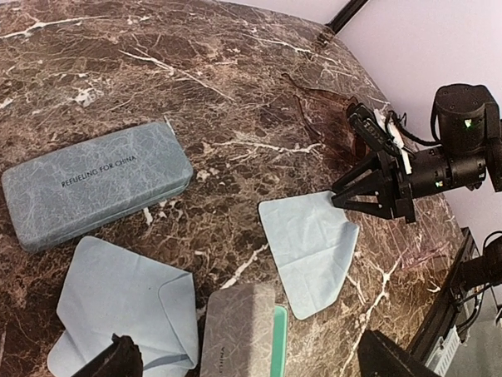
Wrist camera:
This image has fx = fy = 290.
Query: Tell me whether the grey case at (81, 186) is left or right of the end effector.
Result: Left.
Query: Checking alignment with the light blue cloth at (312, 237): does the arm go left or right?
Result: Right.
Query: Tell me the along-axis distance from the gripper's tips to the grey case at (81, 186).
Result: 119 mm.
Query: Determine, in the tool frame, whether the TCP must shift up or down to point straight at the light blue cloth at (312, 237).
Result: Down.
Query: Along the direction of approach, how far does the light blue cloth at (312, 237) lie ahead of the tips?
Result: 220 mm.
